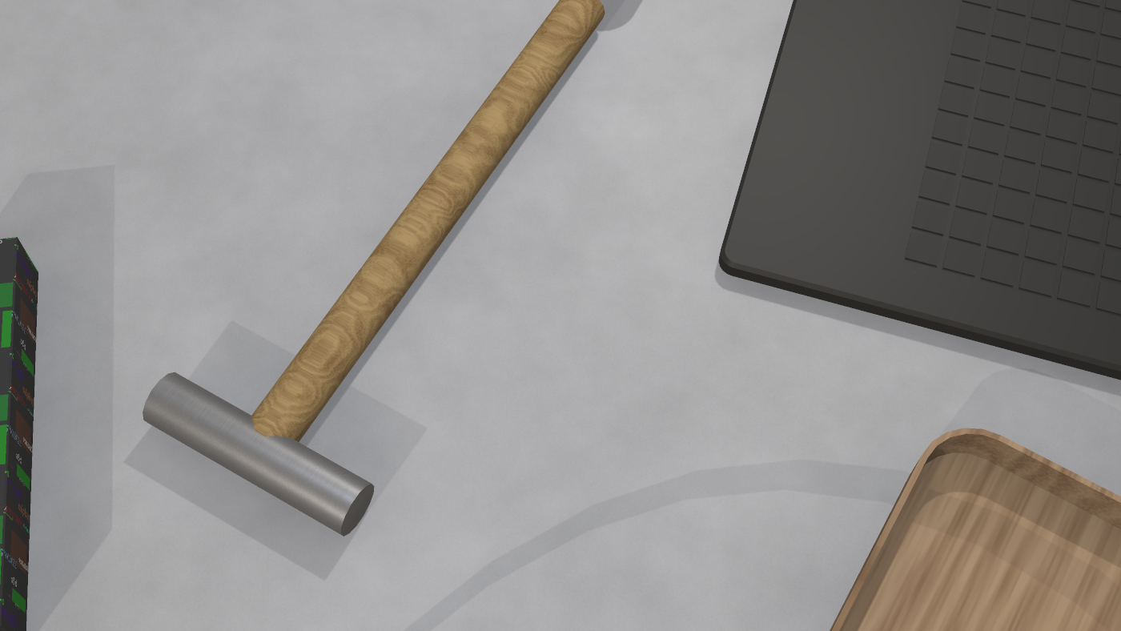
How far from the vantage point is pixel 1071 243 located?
2.434ft

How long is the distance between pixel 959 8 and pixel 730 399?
269 mm

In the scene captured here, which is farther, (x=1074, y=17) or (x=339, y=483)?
(x=1074, y=17)

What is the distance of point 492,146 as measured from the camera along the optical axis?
75.2cm

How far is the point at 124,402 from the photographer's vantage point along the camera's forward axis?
2.319 ft

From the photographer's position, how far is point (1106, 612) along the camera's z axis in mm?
664

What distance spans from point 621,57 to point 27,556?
39.6 centimetres

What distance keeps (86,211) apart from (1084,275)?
50.4cm

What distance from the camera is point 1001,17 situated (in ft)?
2.65

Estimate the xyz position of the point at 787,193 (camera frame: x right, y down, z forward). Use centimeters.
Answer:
(11.6, -6.2, 75.4)

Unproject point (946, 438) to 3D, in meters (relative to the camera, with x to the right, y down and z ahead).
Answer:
(0.176, 0.056, 0.677)

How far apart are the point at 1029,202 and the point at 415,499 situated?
0.34m

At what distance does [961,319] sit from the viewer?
0.72m

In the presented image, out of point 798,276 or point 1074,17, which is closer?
point 798,276

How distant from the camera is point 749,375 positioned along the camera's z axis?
71.9cm

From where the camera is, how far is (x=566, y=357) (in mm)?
722

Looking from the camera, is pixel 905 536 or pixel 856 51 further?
pixel 856 51

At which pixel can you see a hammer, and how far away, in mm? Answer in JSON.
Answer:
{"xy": [367, 302], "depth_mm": 706}
